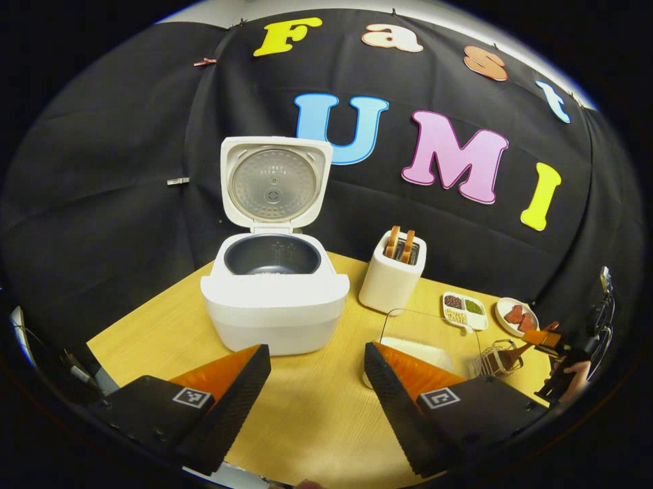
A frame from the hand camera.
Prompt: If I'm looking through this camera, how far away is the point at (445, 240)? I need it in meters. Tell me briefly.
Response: 0.681 m.

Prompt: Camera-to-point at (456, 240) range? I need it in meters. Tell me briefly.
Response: Roughly 0.665 m.

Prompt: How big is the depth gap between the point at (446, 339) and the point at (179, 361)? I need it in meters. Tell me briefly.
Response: About 0.149 m further away.

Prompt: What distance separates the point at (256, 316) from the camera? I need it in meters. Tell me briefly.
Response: About 0.264 m.

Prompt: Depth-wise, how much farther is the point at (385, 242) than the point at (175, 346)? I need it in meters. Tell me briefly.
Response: Roughly 0.222 m.

